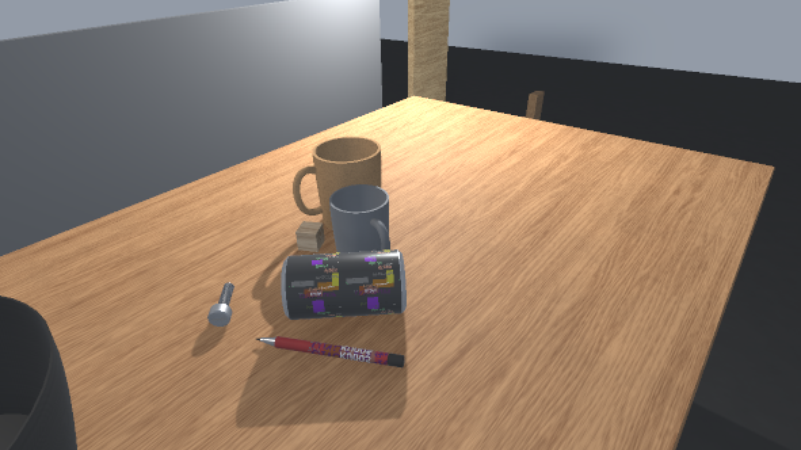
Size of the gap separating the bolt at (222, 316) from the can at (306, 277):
2.4in
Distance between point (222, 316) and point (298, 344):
3.6in
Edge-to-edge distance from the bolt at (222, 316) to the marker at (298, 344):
1.6in
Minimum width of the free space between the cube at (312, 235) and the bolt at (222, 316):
4.0in
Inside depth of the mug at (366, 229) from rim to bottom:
2.9in
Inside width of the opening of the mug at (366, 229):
2.6in
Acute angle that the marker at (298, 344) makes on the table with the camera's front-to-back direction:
80°
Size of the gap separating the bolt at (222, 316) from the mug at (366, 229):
5.1in
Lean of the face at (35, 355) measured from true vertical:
12°
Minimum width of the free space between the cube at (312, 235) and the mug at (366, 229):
0.9in
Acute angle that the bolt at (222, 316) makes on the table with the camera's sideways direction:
83°
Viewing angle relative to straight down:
58°
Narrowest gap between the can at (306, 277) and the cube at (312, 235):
3.0in
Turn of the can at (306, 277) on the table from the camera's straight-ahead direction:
85°
